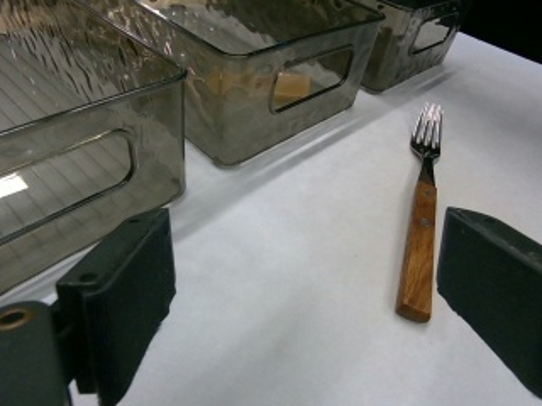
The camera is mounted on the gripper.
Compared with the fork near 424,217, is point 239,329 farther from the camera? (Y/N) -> N
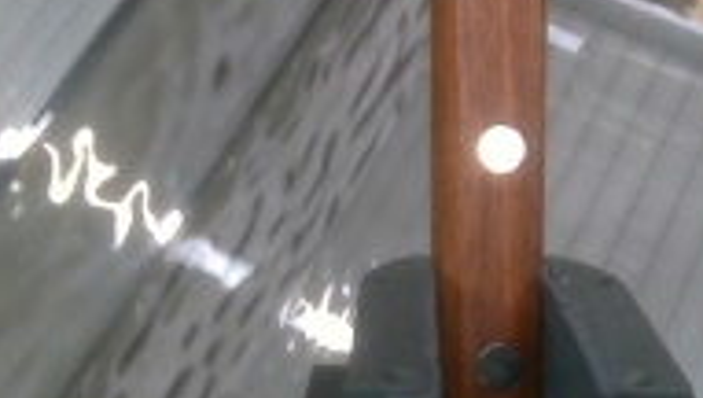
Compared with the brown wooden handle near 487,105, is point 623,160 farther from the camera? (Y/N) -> Y
